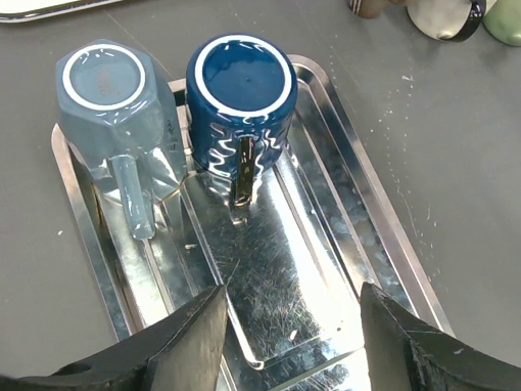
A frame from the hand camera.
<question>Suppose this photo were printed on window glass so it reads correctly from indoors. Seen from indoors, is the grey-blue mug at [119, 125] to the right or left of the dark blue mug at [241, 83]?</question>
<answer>left</answer>
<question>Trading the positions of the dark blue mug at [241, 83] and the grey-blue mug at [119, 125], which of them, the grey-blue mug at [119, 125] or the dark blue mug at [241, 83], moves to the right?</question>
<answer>the grey-blue mug</answer>
